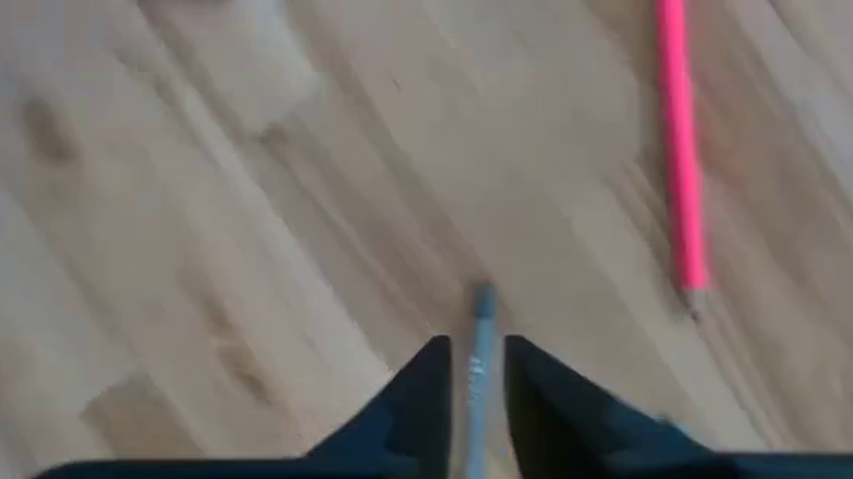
Operator: Scrolling through this picture from its lower end, which of the pink pencil at pixel (672, 32) or the teal pen at pixel (484, 311) do you come across first?
Robot: The teal pen
Operator: If a waterline drawn on the image rose steadily from its bottom edge, which of the teal pen at pixel (484, 311) or the pink pencil at pixel (672, 32) would it reach last?
Robot: The pink pencil
Operator: From the camera's view, which way should the teal pen at pixel (484, 311) not be slid if it is meant to get closer to the pink pencil at pixel (672, 32) sideways: left or right?
Robot: Left
